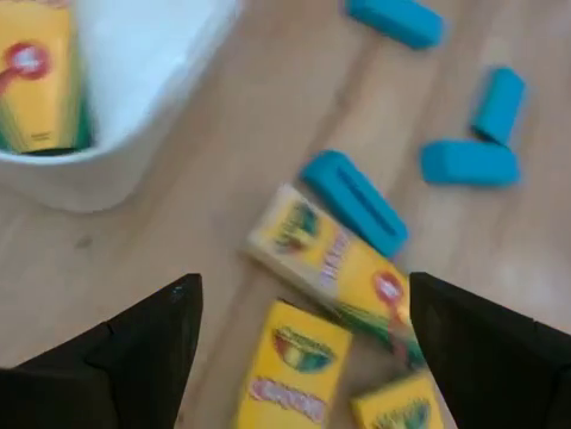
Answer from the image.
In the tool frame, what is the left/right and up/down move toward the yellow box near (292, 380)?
0.1 centimetres left; 5.4 centimetres down.
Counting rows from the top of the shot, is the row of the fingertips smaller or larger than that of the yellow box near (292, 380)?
Smaller.
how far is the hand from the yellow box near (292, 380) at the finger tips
5.8 centimetres.
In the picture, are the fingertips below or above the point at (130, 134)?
Below.
